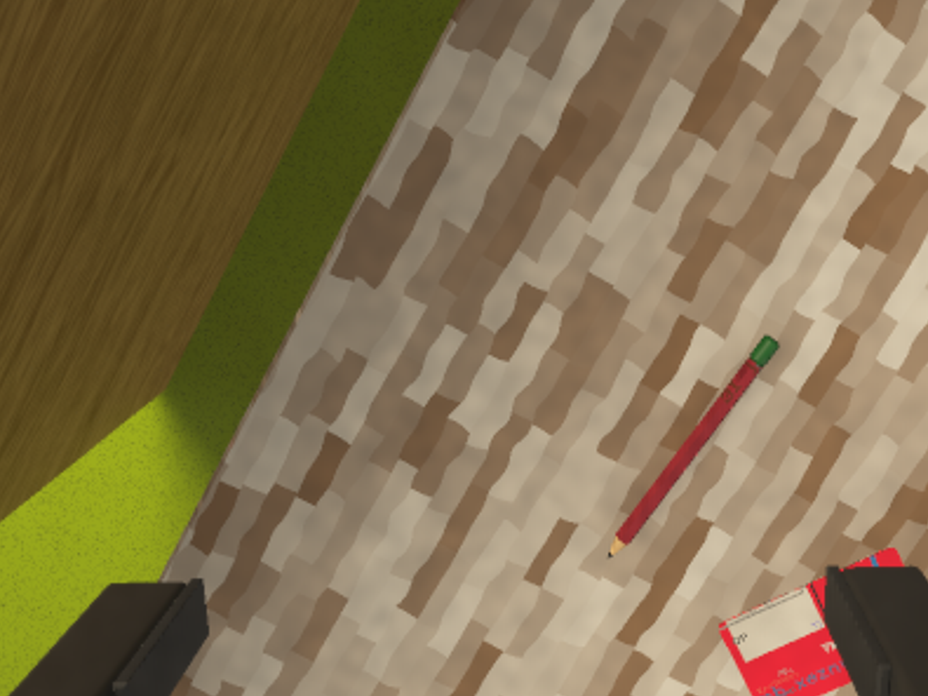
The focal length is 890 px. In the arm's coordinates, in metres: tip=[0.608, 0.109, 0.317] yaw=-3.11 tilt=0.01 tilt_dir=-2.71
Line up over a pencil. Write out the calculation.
Pencil: pixel (694, 443)
Going straight down, the gripper lands at: (542, 285)
Gap right in the image ≈ 0.062 m
Gap up in the image ≈ -0.067 m
Image right, in the arm's axes = (cos(yaw), sin(yaw)) = (cos(-3.11), sin(-3.11)) = (-1.000, -0.032)
Image up, in the arm's axes = (-sin(yaw), cos(yaw)) = (0.032, -1.000)
Move = gap right × image right + gap up × image up = 0.062 × (-1.000, -0.032) + (-0.067) × (0.032, -1.000) = (-0.064, 0.065) m
Target = tip + move = (0.608, 0.109) + (-0.064, 0.065) = (0.544, 0.174) m
Distance to move = √((-0.064)² + 0.065²) = 0.091 m
Lined up already (within 0.02 m)? 0.091 ≥ 0.02, so no
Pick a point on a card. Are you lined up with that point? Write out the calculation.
Card: pixel (790, 645)
Going straight down, the gripper lands at: (542, 285)
Gap right in the image ≈ 0.107 m
Gap up in the image ≈ -0.166 m
Image right, in the arm's axes = (cos(yaw), sin(yaw)) = (cos(-3.11), sin(-3.11)) = (-1.000, -0.032)
Image up, in the arm's axes = (-sin(yaw), cos(yaw)) = (0.032, -1.000)
Move = gap right × image right + gap up × image up = 0.107 × (-1.000, -0.032) + (-0.166) × (0.032, -1.000) = (-0.112, 0.163) m
Target = tip + move = (0.608, 0.109) + (-0.112, 0.163) = (0.496, 0.272) m
Distance to move = √((-0.112)² + 0.163²) = 0.198 m
Lined up (within 0.02 m)? 0.198 ≥ 0.02, so no
